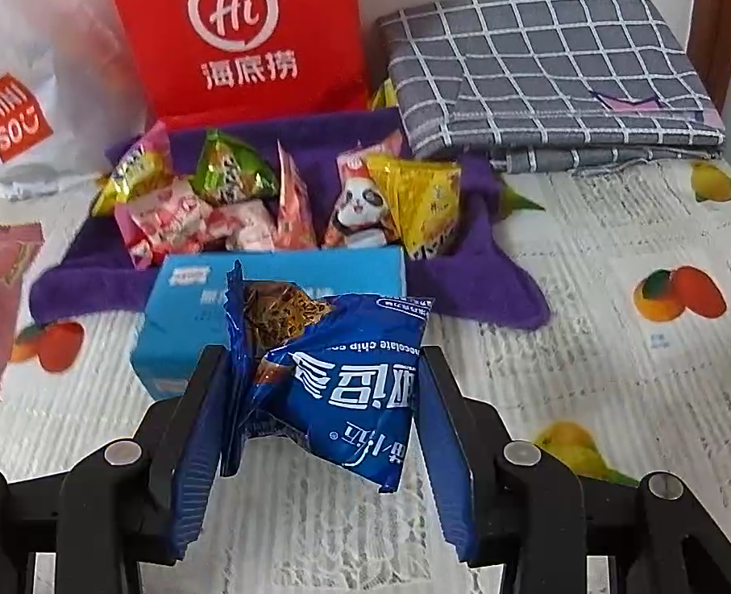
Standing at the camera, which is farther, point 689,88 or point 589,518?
point 689,88

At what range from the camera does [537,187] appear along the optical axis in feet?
1.339

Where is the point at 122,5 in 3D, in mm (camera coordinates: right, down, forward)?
(-227, -270, 365)

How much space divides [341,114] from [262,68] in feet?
0.293

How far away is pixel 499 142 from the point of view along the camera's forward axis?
38.4 centimetres

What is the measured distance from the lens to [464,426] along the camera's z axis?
8.8 centimetres

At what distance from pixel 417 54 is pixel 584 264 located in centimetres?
27.0

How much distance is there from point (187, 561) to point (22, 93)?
0.460 metres

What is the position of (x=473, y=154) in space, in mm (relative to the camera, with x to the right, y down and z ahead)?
(92, -117, 395)

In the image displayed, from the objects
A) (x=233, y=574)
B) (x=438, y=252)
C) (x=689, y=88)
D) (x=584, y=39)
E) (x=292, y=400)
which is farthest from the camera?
(x=584, y=39)

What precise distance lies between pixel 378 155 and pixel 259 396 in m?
0.254

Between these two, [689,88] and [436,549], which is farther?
[689,88]

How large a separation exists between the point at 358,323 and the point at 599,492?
68 millimetres

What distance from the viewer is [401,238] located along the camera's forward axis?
0.341 m

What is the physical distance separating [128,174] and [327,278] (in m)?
0.210

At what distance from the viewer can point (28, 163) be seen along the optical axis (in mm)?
441

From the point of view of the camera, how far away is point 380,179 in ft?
1.089

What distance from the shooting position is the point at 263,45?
41.3 centimetres

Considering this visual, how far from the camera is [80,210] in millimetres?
453

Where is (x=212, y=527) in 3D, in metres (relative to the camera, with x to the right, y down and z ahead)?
(-0.081, 0.130, 0.245)

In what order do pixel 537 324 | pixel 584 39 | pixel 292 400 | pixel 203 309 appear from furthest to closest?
pixel 584 39 → pixel 537 324 → pixel 203 309 → pixel 292 400

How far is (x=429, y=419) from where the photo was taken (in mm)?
103
